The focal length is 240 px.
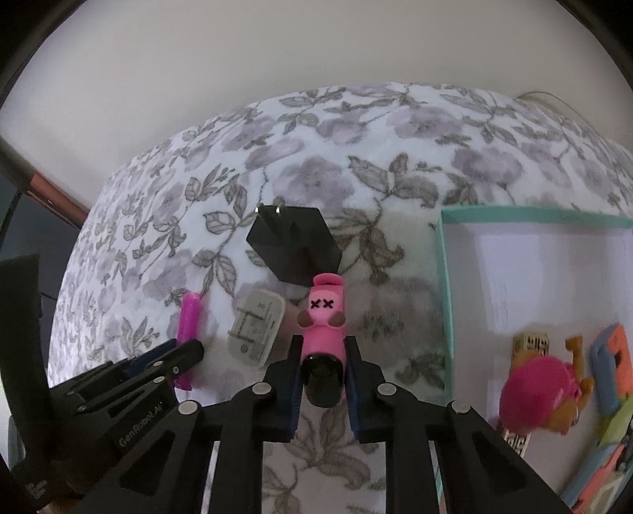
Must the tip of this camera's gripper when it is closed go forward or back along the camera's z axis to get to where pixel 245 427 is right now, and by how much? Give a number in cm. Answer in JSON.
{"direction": "back", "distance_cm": 7.3}

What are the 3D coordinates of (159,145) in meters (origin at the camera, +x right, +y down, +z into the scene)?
(-0.349, -0.287, 0.382)

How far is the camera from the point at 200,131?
0.325 m

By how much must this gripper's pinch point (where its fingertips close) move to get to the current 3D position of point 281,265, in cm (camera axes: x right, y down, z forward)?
(-2.5, -4.4, 1.6)

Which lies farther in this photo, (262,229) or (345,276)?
(345,276)

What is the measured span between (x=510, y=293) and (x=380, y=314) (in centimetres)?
8.9

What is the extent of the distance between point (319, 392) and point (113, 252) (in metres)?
0.393

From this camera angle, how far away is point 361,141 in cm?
20.0

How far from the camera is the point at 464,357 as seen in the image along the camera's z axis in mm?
119

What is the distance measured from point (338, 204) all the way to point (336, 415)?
0.490 ft

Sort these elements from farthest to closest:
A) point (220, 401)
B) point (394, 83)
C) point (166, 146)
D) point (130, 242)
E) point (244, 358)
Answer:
point (166, 146), point (130, 242), point (394, 83), point (220, 401), point (244, 358)

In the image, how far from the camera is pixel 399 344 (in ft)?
0.448

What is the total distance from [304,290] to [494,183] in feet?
0.571

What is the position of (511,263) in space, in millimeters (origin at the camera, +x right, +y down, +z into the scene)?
(127, -10, 126)

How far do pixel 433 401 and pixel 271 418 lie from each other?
3.96 inches

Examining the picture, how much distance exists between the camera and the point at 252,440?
0.175ft

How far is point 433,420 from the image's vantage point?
6.2 cm

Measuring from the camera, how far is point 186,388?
6.25 inches

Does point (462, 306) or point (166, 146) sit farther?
point (166, 146)

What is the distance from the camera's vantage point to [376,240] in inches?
6.42

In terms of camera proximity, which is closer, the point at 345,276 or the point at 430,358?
the point at 430,358

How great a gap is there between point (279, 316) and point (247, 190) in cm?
15.3

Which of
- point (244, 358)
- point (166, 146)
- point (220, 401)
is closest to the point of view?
point (244, 358)

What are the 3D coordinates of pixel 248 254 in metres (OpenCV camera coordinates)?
(-0.058, -0.019, 0.191)

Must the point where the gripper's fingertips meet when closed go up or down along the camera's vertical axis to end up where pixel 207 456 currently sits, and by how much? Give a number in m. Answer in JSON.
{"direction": "down", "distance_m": 0.020}

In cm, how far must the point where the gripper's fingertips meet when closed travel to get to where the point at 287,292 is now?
5.4

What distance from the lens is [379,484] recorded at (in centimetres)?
10.7
